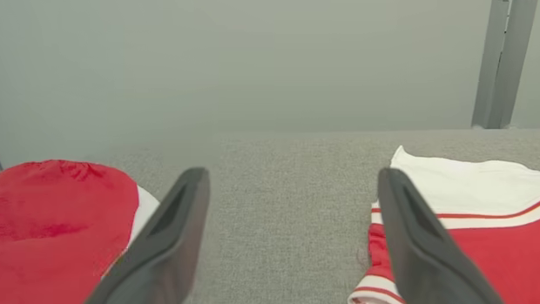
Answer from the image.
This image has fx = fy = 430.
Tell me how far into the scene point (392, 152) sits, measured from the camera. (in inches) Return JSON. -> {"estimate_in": 17.2}
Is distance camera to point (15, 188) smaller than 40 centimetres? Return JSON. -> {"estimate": true}
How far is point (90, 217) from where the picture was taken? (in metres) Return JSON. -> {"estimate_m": 0.325}
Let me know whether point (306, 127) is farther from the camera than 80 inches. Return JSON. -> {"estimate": false}
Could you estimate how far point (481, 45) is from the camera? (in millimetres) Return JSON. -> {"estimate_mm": 728}
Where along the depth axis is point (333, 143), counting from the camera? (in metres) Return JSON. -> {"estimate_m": 0.471}
